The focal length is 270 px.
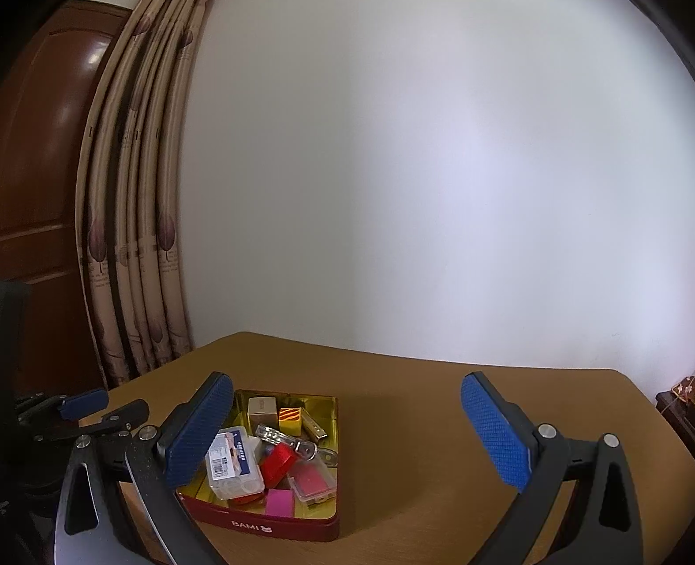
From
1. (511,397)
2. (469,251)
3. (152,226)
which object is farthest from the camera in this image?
(152,226)

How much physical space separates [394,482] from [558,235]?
67.2cm

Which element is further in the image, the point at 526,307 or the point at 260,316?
the point at 260,316

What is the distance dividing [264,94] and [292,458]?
0.930m

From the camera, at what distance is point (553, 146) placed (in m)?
0.492

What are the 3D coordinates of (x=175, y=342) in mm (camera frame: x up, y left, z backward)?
(-243, 722, -958)

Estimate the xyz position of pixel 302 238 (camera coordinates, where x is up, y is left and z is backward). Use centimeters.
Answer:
(12.3, 12.5, -74.2)

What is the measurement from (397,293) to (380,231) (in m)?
0.165

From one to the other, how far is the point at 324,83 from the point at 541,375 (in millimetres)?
997

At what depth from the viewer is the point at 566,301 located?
56.6 cm

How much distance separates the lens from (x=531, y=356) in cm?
62.1

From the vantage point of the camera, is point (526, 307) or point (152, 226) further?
point (152, 226)

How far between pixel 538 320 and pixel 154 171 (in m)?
1.351

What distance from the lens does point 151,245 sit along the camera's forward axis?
2.732 ft

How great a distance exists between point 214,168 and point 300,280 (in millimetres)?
491

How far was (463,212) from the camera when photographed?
611 millimetres

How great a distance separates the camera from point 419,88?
0.566 meters

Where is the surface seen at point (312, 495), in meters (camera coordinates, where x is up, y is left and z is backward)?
(-0.252, 0.043, -0.248)

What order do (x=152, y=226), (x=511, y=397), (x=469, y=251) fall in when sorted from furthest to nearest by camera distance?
1. (x=152, y=226)
2. (x=469, y=251)
3. (x=511, y=397)

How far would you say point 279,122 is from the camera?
0.691 metres

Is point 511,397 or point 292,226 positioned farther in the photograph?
point 292,226

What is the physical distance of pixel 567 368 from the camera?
1.873 feet

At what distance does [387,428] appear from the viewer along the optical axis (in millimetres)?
410
